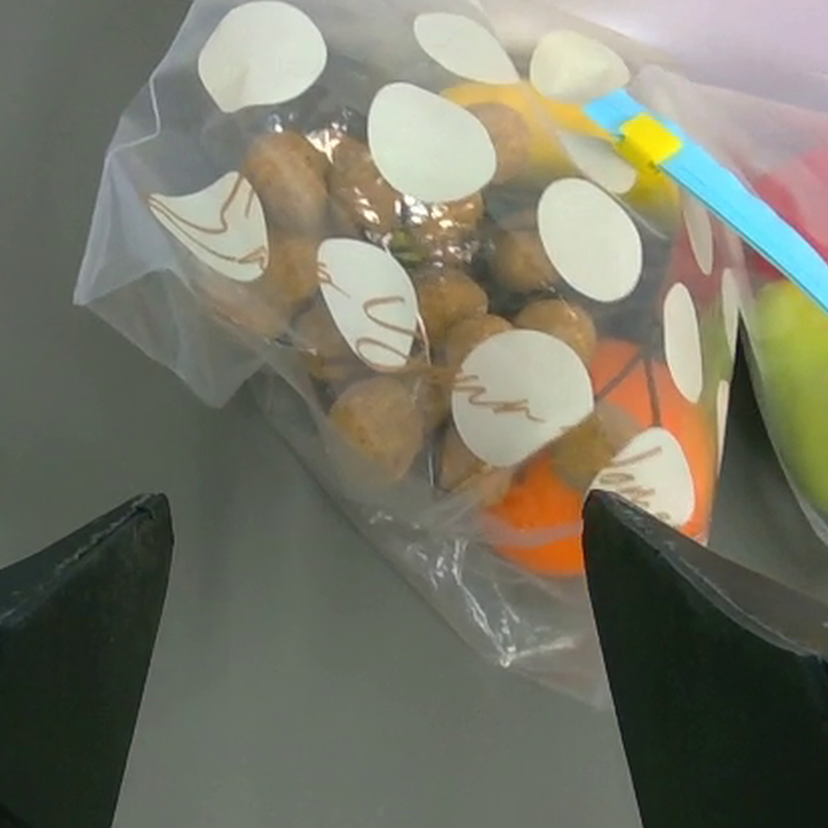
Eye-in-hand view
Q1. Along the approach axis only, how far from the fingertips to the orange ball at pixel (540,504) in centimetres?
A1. Looks like 2 centimeters.

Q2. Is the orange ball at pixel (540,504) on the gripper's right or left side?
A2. Looks like right.

